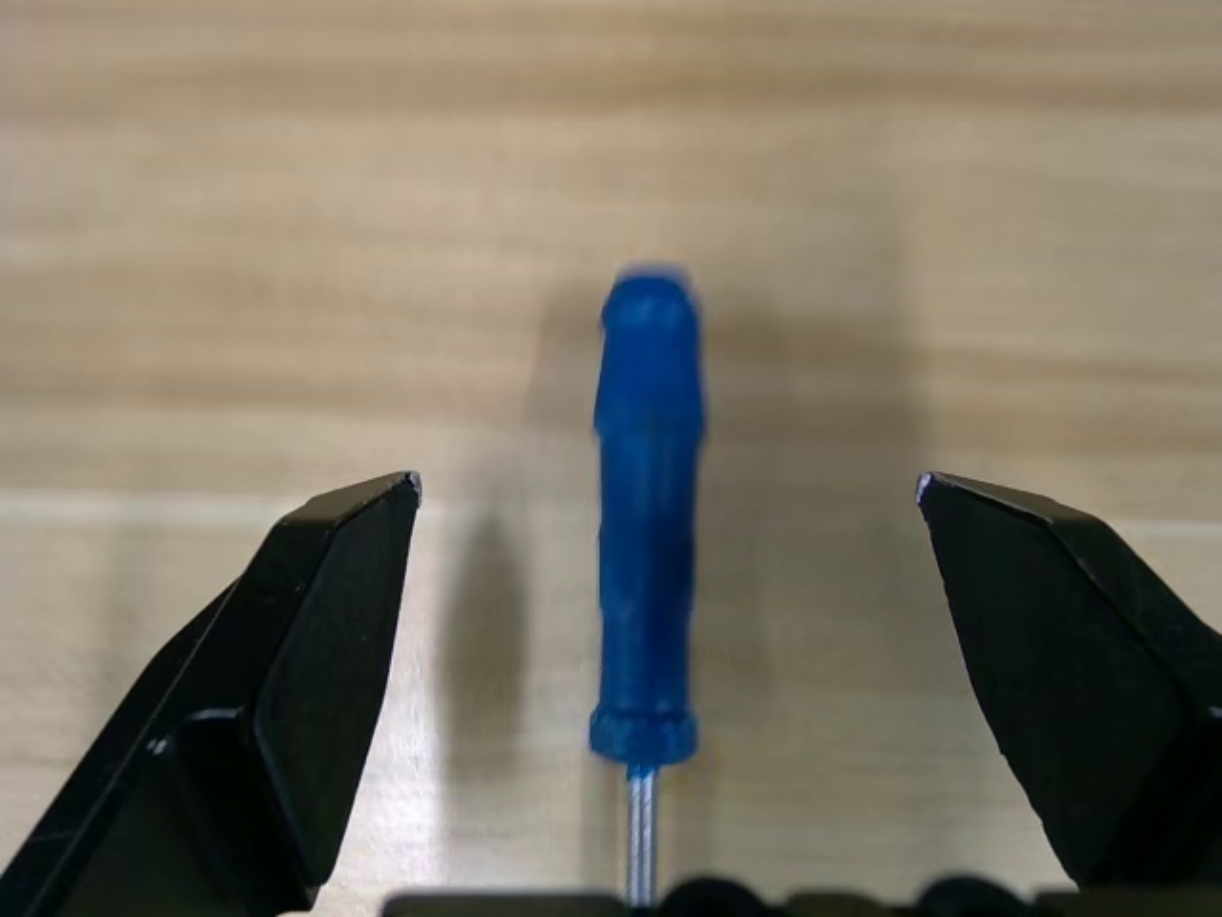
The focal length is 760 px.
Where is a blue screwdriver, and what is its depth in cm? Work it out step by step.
Pixel: (652, 392)
Opposite edges: (600, 587), (691, 588)
Apparent span = √((691 − 600)² + (588 − 587)²) = 91 px
True span ≈ 1.5 cm
Distance = focal length × true span ÷ apparent span = 760 × 1.5 ÷ 91 = 12.5 cm
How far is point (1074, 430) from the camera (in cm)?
14.5
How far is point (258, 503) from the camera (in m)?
0.142
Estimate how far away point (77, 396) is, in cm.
14.5
